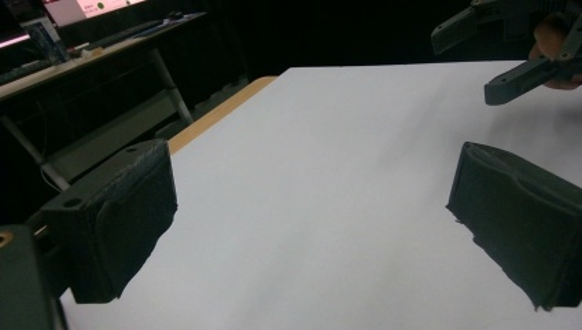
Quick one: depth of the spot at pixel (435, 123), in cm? 36.7 centimetres or so.
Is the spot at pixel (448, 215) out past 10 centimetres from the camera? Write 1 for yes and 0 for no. 1
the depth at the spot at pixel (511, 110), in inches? It's about 13.8 inches away.
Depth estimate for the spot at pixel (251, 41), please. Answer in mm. Depth: 1483 millimetres.
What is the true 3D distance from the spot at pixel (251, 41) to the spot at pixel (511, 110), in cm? They're about 133.9 centimetres apart.
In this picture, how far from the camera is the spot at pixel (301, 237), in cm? About 27.7 centimetres.
